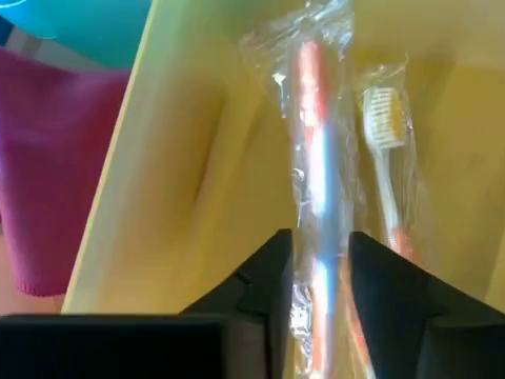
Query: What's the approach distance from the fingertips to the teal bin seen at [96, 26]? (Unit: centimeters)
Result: around 6.1 centimeters
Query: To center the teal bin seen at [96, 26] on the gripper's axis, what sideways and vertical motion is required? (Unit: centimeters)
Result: left by 9.2 centimeters, then up by 7.3 centimeters
